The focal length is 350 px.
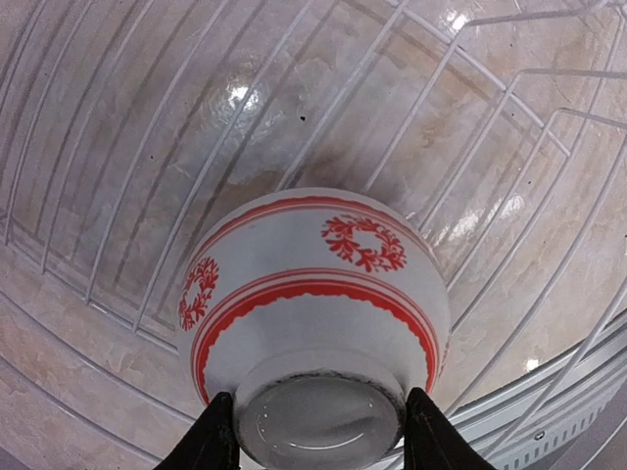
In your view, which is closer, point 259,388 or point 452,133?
point 259,388

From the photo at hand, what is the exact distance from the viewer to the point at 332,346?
85 millimetres

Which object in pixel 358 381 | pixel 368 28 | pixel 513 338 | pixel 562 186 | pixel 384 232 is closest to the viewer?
pixel 358 381

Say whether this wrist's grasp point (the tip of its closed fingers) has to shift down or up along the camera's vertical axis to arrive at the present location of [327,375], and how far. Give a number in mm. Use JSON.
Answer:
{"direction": "up", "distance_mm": 17}

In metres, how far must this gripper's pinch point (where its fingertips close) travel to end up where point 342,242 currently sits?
0.05

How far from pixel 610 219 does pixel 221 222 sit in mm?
239

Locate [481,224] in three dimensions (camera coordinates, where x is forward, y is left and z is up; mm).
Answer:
(169, -88, 6)

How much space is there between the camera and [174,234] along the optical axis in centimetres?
16.4

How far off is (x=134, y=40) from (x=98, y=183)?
7.5 centimetres

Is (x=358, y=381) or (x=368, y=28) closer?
(x=358, y=381)

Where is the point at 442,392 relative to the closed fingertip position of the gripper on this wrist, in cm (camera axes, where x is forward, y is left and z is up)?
(10.4, -8.1, -5.1)

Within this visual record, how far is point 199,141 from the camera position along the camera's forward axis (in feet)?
0.50

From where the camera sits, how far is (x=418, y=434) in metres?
0.08

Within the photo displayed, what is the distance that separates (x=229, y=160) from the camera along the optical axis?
15.6 centimetres

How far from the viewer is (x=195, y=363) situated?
0.10 meters

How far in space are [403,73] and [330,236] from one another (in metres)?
0.10

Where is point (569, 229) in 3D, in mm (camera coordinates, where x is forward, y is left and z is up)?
(173, -157, 4)

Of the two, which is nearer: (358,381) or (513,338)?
(358,381)

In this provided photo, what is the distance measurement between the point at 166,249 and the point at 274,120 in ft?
0.27

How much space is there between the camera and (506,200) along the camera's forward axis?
0.17 m

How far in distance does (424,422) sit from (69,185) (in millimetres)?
193

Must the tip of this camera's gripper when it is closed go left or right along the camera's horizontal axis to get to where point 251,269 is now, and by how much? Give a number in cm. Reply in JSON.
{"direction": "left", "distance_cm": 2.0}

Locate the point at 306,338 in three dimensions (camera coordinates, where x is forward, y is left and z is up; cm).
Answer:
(8.7, 0.2, -2.6)

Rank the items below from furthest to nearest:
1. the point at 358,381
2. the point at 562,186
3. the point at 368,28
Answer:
1. the point at 562,186
2. the point at 368,28
3. the point at 358,381

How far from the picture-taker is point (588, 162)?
0.533 feet

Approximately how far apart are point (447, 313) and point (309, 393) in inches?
2.46

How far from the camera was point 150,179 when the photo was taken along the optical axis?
0.16m
